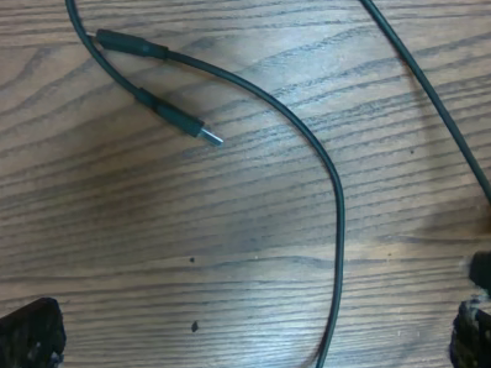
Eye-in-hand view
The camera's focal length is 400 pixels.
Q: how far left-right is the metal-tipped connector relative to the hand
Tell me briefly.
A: Best guess: 3.0cm left.
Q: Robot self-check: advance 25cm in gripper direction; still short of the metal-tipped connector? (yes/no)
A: no
